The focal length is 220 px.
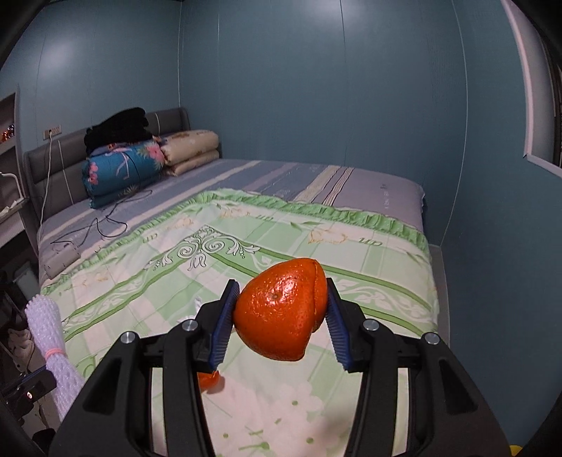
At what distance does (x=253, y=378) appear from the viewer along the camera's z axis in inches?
10.98

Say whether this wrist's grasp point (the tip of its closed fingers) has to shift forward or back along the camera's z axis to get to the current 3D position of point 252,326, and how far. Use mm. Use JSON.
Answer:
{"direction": "back", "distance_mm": 38}

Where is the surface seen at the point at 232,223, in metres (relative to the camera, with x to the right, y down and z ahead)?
(-0.168, -0.017, 0.726)

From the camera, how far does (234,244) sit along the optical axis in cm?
61.3

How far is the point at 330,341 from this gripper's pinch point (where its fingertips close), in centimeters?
25.7

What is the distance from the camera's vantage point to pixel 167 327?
1.193 ft

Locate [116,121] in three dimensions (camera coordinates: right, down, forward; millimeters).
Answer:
(-1200, -775, 1078)

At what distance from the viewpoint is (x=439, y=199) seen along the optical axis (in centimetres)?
123.1

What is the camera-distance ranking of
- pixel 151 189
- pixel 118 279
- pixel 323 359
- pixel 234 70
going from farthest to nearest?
pixel 234 70, pixel 151 189, pixel 118 279, pixel 323 359

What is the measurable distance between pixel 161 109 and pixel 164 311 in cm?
237.5

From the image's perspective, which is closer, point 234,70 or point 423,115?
point 423,115

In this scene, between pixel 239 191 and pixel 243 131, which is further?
pixel 243 131

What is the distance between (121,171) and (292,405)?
5.009 ft

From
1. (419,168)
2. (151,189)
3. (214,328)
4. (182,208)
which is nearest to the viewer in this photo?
(214,328)

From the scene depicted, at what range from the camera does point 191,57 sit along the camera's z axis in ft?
5.483

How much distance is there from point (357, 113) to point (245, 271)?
134.4cm

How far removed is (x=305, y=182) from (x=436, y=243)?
1148mm

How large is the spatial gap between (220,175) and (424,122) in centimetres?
147.7

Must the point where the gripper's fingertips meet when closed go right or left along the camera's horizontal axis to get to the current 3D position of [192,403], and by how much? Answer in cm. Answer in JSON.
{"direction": "left", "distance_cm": 2.6}

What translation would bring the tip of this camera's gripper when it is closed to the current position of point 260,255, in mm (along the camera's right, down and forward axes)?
(-55, 35, 435)

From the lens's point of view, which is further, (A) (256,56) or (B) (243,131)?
(B) (243,131)

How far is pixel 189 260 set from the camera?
559 millimetres

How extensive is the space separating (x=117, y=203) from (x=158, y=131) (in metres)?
1.103

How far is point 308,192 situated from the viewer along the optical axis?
1.082 meters

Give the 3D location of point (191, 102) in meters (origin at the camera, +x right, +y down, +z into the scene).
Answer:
(-0.993, -1.396, 1.950)

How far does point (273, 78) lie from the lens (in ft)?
4.729

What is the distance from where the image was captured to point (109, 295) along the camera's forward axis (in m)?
0.421
